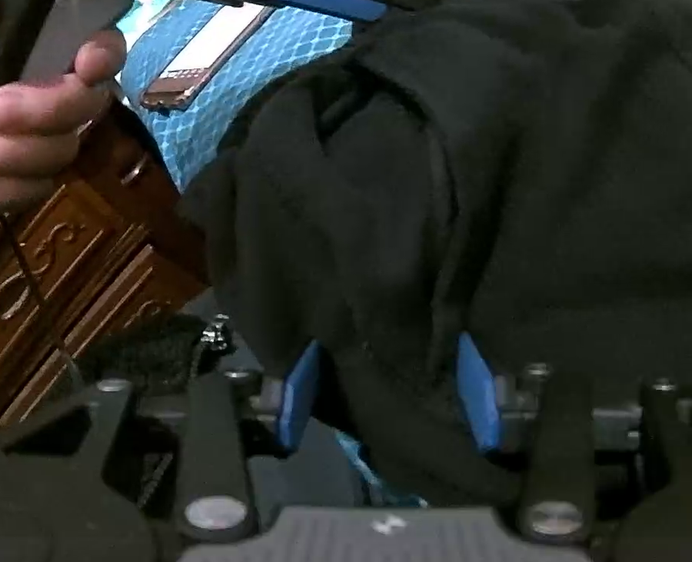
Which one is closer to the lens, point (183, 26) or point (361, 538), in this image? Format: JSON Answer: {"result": "point (361, 538)"}
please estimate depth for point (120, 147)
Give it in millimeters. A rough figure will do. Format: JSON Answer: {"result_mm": 645}
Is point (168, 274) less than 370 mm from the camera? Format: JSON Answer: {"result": false}
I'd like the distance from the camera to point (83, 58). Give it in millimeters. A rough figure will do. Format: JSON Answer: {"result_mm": 163}
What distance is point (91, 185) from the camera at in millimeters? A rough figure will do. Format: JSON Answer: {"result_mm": 652}
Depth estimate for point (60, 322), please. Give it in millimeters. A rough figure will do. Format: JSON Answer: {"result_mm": 705}
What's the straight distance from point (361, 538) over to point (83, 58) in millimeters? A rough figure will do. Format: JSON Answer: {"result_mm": 170}
